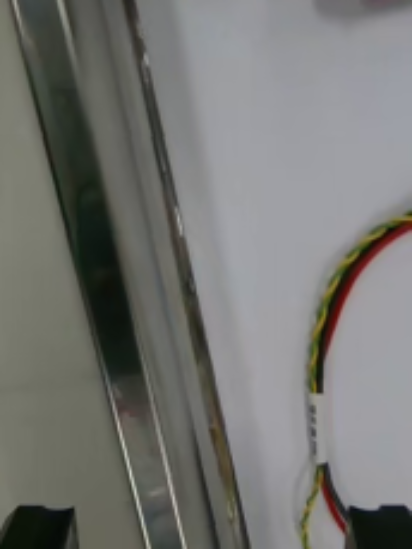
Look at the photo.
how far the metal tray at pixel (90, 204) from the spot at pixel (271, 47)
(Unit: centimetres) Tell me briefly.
roughly 6.2 cm
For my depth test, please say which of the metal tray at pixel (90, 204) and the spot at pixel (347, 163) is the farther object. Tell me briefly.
The spot at pixel (347, 163) is deeper.
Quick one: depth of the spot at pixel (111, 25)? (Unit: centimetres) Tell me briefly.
Estimated at 14.0 cm.
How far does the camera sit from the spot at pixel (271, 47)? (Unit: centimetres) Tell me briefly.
I'd say 15.0 cm.
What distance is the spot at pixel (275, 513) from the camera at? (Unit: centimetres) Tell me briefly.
Somewhere near 19.1 cm.
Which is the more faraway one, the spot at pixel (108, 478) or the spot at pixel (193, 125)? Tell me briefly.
The spot at pixel (108, 478) is the more distant one.
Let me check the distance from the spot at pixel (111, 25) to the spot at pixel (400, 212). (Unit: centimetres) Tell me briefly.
About 9.0 cm apart.
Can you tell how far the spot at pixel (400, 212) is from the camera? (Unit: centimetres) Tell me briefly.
The depth is 16.3 cm.
